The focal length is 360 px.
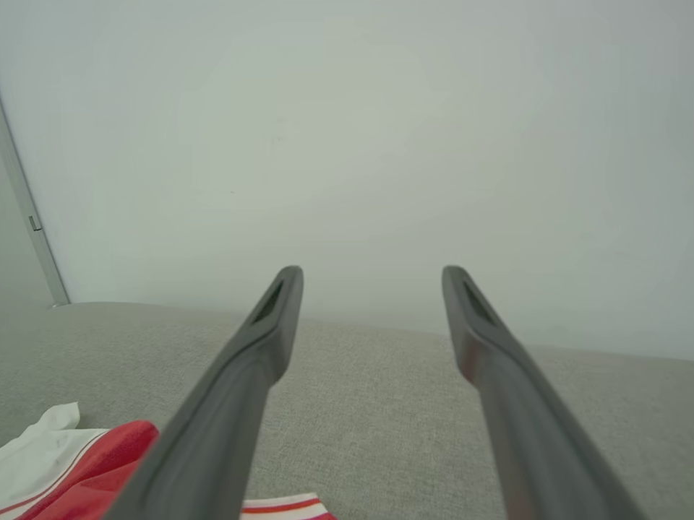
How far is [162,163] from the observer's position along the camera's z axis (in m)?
0.689

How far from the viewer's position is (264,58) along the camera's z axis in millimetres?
566

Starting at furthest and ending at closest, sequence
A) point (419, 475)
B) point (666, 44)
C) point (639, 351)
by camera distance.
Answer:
1. point (639, 351)
2. point (666, 44)
3. point (419, 475)

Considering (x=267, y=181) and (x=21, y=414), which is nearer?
(x=21, y=414)

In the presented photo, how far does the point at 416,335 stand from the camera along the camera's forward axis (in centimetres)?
46.0

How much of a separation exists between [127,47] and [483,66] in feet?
2.013

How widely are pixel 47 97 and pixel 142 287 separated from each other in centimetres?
42.9

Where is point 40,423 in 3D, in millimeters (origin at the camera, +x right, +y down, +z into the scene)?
(-280, 150, 327)

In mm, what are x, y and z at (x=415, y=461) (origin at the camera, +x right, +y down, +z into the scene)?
(52, 153, 262)

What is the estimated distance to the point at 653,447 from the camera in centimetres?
25.5

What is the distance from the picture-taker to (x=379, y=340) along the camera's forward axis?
0.443 meters

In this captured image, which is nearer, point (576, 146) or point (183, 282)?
point (576, 146)

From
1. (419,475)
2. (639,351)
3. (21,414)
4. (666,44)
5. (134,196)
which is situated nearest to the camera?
(419,475)

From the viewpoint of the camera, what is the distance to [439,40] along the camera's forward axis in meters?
0.482

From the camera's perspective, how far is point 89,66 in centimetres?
67.0

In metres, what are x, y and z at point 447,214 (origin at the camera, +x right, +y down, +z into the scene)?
(0.160, -0.073, 0.552)

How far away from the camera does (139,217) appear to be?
2.456 feet

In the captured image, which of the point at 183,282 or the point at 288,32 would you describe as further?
the point at 183,282

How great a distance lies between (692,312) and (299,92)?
0.695 metres

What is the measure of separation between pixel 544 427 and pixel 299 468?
0.253m

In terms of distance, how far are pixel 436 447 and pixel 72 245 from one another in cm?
92.6

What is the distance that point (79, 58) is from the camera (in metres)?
0.671

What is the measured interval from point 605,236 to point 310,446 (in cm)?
49.5
